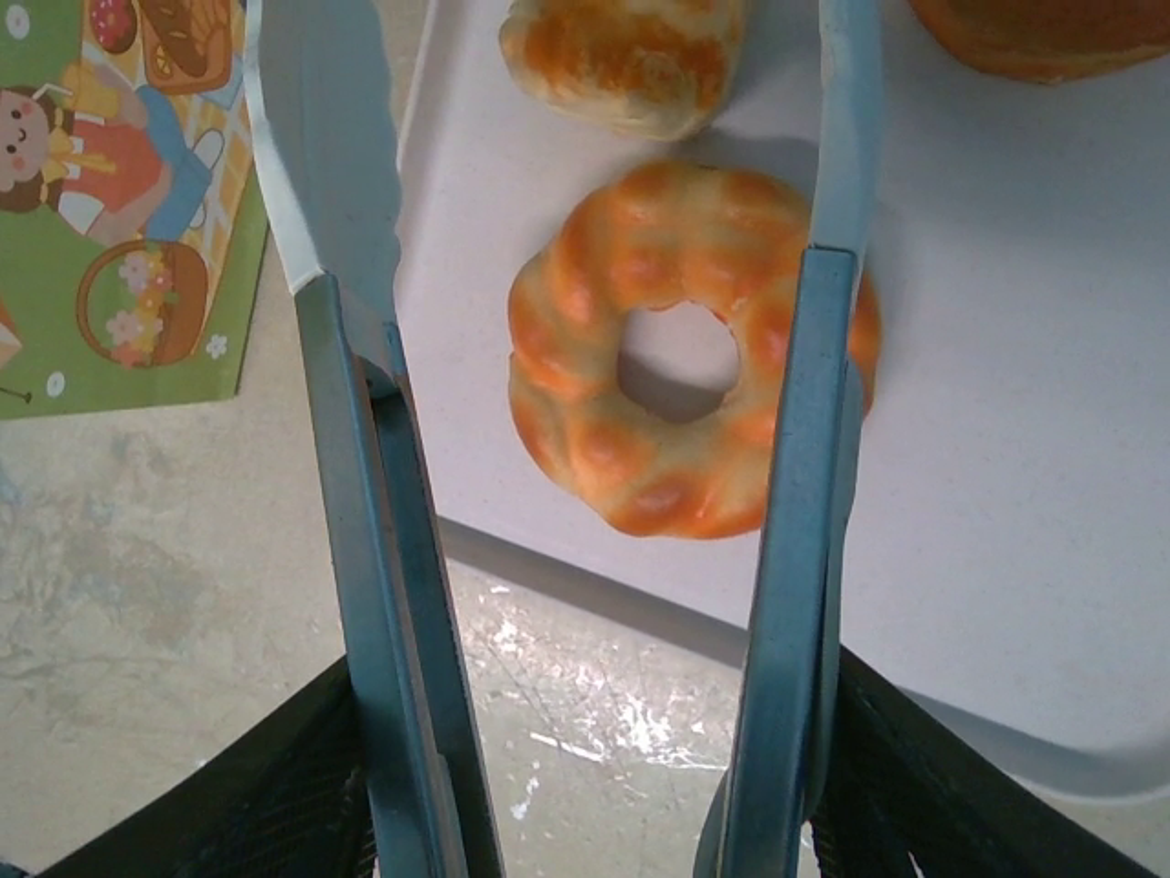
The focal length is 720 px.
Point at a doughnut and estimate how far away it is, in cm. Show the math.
Location: (631, 467)
Opposite edges: (616, 529), (675, 159)
Apparent size = √((675 - 616)² + (529 - 159)²) = 375 px
Physical size ≈ 10.4 cm
Distance = focal length · physical size / apparent size = 720 · 10.4 / 375 = 20.0 cm
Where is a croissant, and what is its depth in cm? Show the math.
Location: (622, 55)
Opposite edges: (509, 70), (735, 70)
Apparent size = 735 - 509 = 226 px
Physical size ≈ 5.8 cm
Distance = focal length · physical size / apparent size = 720 · 5.8 / 226 = 18.5 cm
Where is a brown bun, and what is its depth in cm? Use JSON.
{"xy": [1042, 28], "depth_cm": 16.1}
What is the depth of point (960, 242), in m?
0.195
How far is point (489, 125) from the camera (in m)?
0.222
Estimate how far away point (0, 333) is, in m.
0.181
